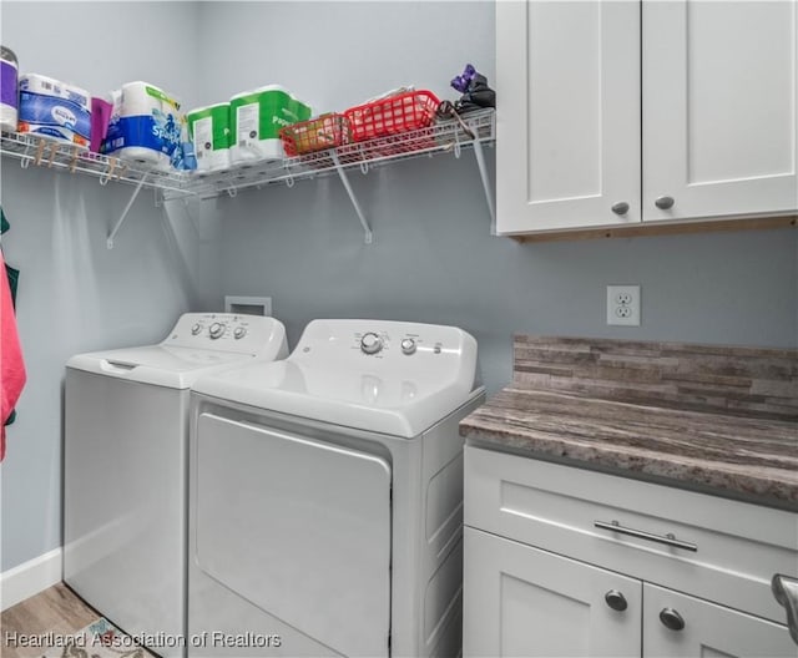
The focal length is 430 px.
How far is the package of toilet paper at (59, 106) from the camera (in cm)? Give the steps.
Opposite edges: (21, 76), (88, 148)
Physical size: about 33.8 cm
Size in the image = sqrt((88 - 21)^2 + (148 - 76)^2) = 98 px
Distance from the camera = focal length * physical size / size in the image = 430 * 33.8 / 98 = 148.3 cm
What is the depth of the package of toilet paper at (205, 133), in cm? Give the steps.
Opposite edges: (208, 106), (208, 173)
Physical size: about 28.5 cm
Size in the image = 173 - 106 = 67 px
Distance from the camera = focal length * physical size / size in the image = 430 * 28.5 / 67 = 182.9 cm
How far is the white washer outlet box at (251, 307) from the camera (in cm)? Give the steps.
Opposite edges: (224, 305), (272, 306)
Physical size: about 25.0 cm
Size in the image = sqrt((272 - 224)^2 + (306 - 305)^2) = 48 px
Distance from the camera = focal length * physical size / size in the image = 430 * 25.0 / 48 = 224.0 cm
